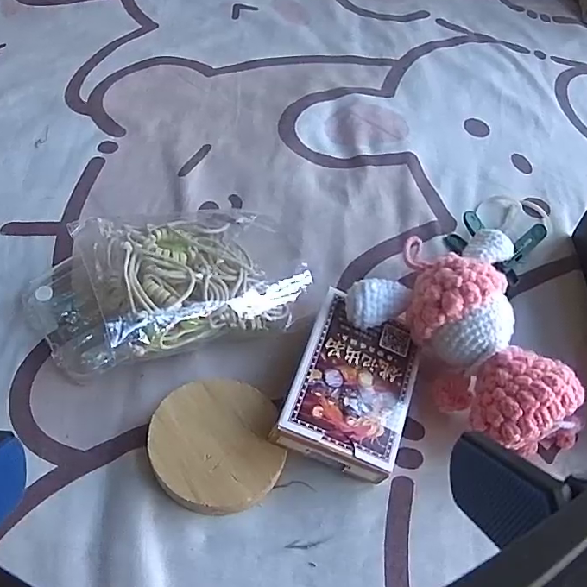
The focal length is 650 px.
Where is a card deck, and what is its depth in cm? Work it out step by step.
Location: (348, 388)
Opposite edges: (298, 364), (408, 407)
Span in the image = sqrt((408 - 298)**2 + (407 - 364)**2) = 118 px
True span ~ 5.9 cm
Distance = focal length * true span / span in the image = 650 * 5.9 / 118 = 32.5 cm
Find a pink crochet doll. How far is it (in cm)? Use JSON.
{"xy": [473, 340], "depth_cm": 29.3}
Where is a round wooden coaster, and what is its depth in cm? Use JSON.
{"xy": [218, 445], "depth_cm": 30.1}
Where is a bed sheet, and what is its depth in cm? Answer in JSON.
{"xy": [240, 107], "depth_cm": 45.6}
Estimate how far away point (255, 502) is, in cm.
29.3
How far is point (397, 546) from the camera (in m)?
0.285
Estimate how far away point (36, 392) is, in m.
0.332
